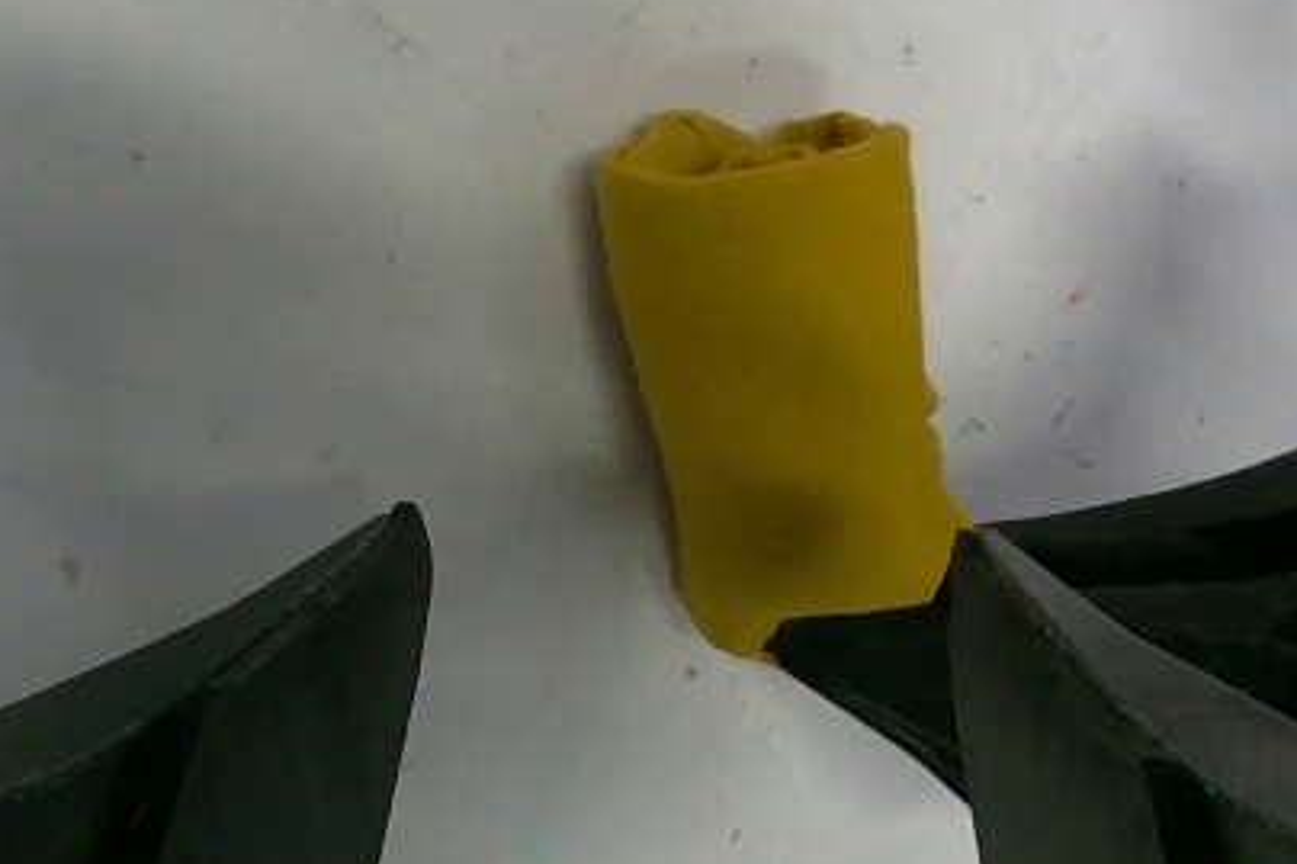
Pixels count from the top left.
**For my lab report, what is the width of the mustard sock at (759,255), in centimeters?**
4.2 centimeters

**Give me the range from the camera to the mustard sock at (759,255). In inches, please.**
6.6 inches

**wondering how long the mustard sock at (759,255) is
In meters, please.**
0.075 meters

